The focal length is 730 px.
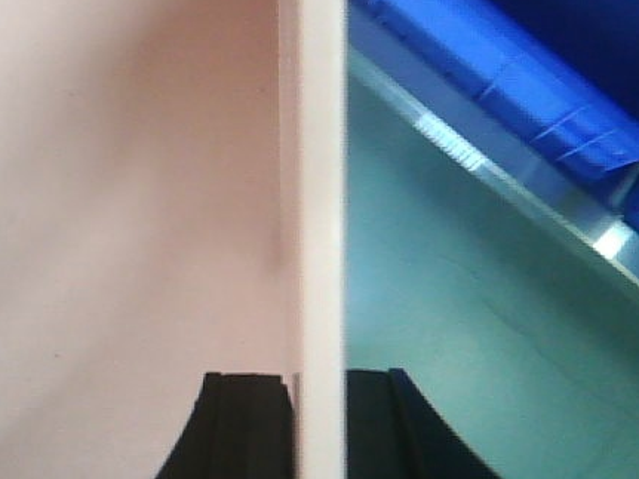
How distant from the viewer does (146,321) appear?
7.30 inches

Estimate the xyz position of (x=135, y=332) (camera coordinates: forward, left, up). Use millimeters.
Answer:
(185, 47, -24)

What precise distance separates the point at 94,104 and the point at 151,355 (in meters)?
0.064

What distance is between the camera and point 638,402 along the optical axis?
0.949 metres

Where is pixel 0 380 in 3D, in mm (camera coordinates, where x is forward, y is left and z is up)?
(184, 80, -35)

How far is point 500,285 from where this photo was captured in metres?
0.951

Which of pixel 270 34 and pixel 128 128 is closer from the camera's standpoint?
pixel 128 128

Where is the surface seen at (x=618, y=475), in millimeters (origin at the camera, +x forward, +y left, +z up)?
(982, -391, -308)

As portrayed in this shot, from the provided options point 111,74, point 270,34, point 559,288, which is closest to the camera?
point 111,74

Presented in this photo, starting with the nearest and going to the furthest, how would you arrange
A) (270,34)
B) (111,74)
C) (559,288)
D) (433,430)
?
(433,430) → (111,74) → (270,34) → (559,288)

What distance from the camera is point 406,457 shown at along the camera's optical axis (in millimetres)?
90

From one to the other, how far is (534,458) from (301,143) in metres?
0.967

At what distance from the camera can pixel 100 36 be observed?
16.9 centimetres

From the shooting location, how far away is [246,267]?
0.195m

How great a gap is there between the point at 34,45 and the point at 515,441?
917 mm

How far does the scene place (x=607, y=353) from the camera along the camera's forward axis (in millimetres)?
937

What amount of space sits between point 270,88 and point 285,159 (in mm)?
19

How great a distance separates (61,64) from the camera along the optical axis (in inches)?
6.64

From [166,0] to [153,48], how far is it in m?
0.013

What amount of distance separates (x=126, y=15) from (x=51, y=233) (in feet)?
0.178

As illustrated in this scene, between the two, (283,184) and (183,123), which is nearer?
(183,123)

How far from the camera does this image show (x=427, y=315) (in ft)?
3.173
